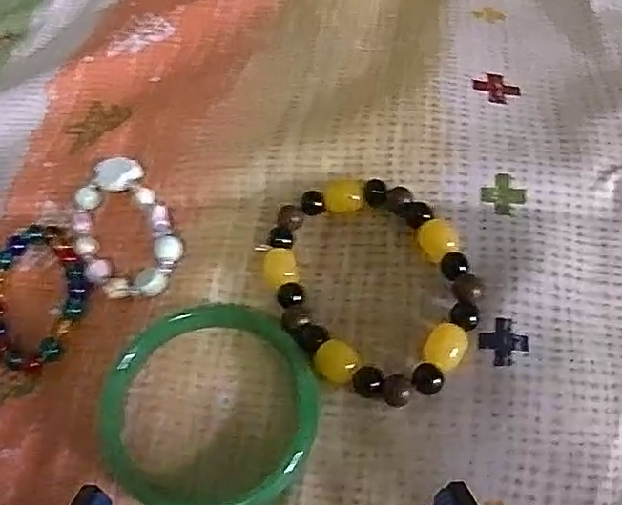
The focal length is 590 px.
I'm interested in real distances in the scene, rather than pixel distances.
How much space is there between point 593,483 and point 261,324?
11.8cm

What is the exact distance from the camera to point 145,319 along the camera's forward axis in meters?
0.208

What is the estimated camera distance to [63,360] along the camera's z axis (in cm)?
20.7

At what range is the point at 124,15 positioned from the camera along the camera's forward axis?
0.333 metres

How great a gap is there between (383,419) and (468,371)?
0.101ft

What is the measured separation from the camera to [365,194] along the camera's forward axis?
8.33 inches

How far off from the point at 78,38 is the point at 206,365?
25.0cm

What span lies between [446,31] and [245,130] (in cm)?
10.7

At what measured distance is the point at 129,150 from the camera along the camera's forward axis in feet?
0.858

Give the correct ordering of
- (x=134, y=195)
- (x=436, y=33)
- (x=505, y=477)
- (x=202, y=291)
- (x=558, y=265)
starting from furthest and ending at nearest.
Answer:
1. (x=436, y=33)
2. (x=134, y=195)
3. (x=202, y=291)
4. (x=558, y=265)
5. (x=505, y=477)

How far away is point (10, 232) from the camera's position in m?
0.252

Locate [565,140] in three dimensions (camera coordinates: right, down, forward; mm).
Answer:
(98, -46, 211)

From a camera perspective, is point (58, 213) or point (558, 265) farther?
point (58, 213)

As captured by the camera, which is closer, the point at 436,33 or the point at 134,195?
the point at 134,195

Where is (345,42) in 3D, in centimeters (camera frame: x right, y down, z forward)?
(1.7, -10.3, 27.3)

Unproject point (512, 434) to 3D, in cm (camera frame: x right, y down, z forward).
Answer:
(6.1, 5.2, 16.1)

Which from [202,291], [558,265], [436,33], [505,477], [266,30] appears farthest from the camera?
[266,30]

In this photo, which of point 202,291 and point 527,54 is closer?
point 202,291

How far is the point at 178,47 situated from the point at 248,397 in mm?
204

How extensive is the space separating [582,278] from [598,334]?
0.021m

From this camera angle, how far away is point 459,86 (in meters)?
0.237

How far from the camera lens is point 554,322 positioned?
0.177 m

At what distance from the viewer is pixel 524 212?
0.199m
